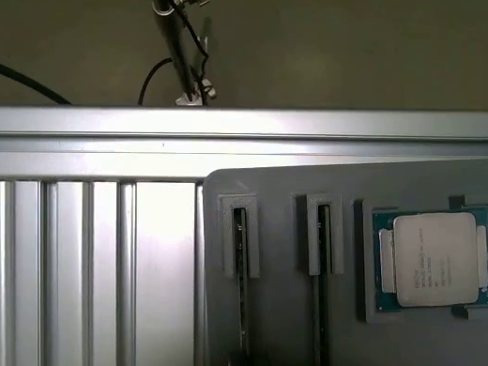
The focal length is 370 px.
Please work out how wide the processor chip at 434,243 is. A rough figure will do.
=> 4 centimeters.
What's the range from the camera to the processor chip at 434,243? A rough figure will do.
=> 17 centimeters.
